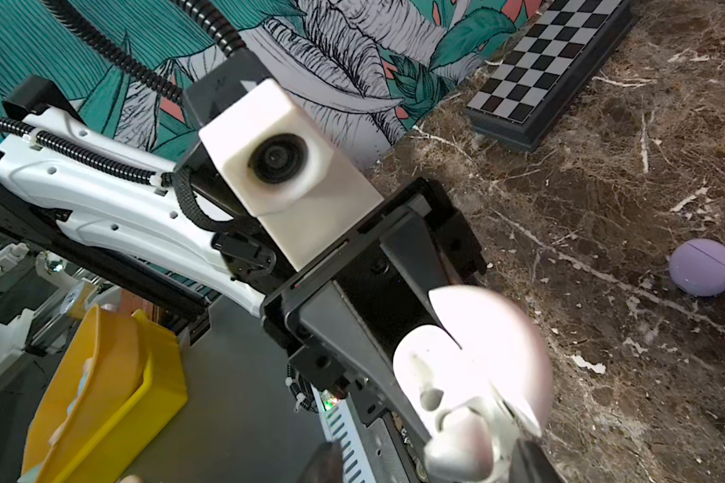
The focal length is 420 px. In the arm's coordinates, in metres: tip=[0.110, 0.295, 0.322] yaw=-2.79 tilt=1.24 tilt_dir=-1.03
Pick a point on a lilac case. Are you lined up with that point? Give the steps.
Lilac case: pixel (703, 267)
Going straight down, the gripper lands at: (454, 475)
Gap right in the image ~ 0.120 m
Gap up in the image ~ 0.190 m
Image right, in the arm's axes = (cos(yaw), sin(yaw)) = (cos(-2.79), sin(-2.79)) = (-0.939, -0.344)
Image up, in the arm's axes = (-sin(yaw), cos(yaw)) = (0.344, -0.939)
Move = gap right * image right + gap up * image up = 0.120 * (-0.939, -0.344) + 0.190 * (0.344, -0.939) = (-0.047, -0.220) m
New position = tip + move = (0.110, 0.295) + (-0.047, -0.220) = (0.063, 0.075) m
Distance to move = sqrt((-0.047)**2 + (-0.220)**2) = 0.225 m
Lined up (within 0.02 m)? 0.225 >= 0.02, so no
